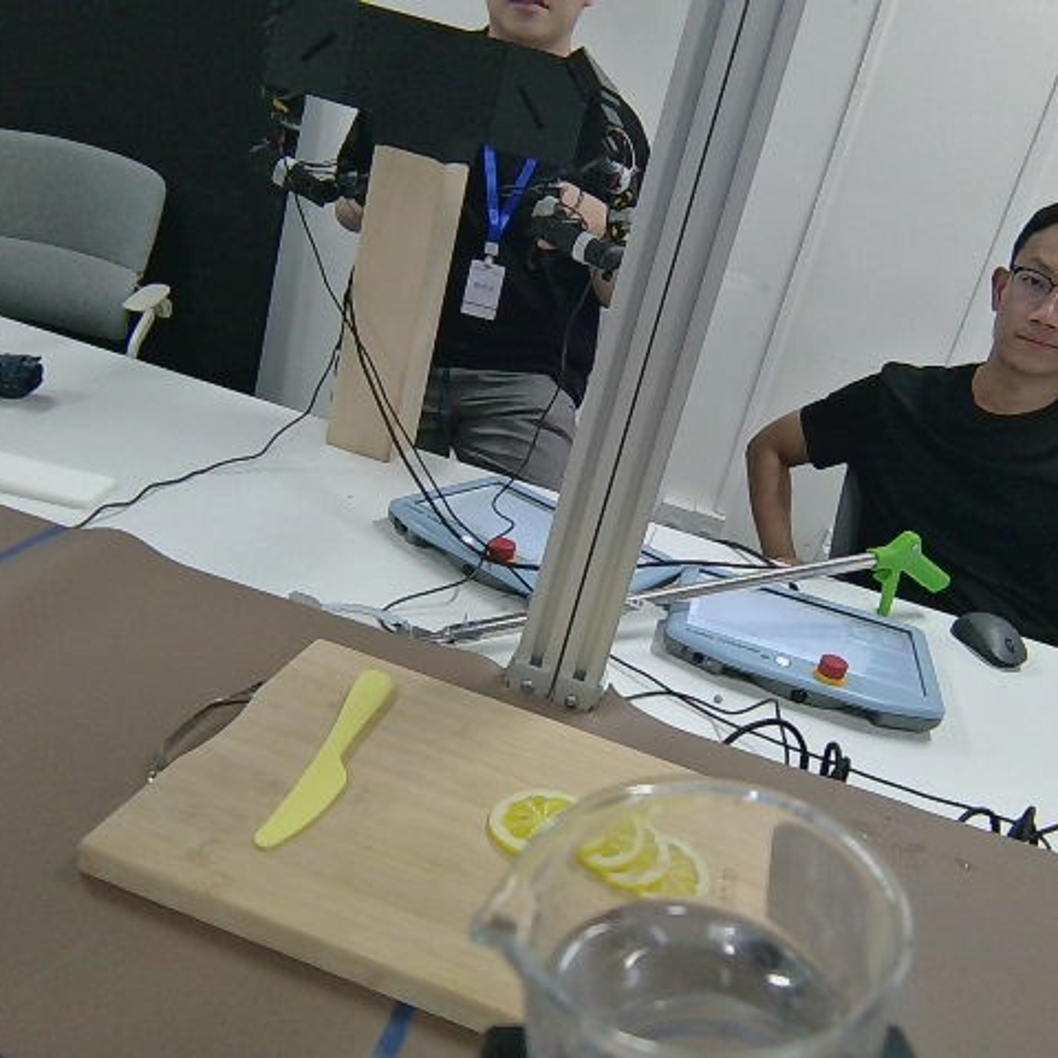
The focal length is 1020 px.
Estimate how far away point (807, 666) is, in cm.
105.8
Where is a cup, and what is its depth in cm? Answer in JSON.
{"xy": [686, 915], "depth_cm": 17.7}
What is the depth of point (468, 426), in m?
1.623
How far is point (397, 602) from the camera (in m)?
1.017
